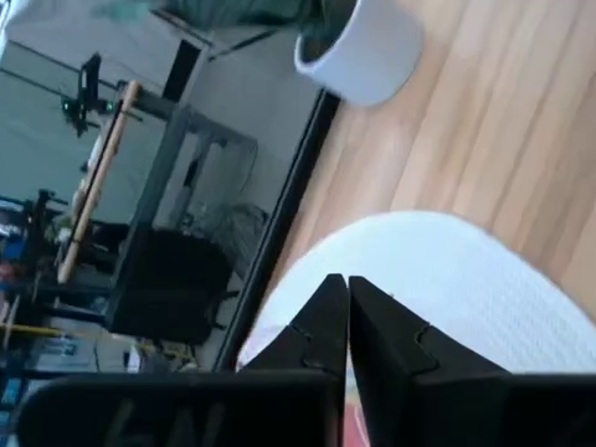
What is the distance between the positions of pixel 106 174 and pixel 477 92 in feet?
7.631

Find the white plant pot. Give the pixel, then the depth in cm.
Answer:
(363, 51), 32.6 cm

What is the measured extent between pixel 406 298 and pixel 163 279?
1863mm

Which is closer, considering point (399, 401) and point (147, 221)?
point (399, 401)

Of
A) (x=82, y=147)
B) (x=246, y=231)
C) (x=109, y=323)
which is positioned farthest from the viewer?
(x=82, y=147)

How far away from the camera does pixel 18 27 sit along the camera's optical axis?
338.0cm

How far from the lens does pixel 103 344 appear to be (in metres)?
3.030

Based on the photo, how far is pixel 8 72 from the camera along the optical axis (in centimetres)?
343.5

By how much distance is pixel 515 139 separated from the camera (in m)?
0.247

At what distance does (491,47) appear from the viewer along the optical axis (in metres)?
0.285

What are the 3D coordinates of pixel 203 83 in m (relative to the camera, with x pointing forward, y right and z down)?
(4.209, -0.984, -1.449)

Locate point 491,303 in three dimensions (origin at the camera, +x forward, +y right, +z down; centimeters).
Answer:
(22.6, 11.1, 4.6)

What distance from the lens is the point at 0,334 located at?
209.3 cm

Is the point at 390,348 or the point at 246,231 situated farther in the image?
the point at 246,231

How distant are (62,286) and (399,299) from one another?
2.446m

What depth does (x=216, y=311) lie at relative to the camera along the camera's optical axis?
6.808ft

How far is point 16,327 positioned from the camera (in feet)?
7.050

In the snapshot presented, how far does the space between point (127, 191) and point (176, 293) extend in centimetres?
126.8
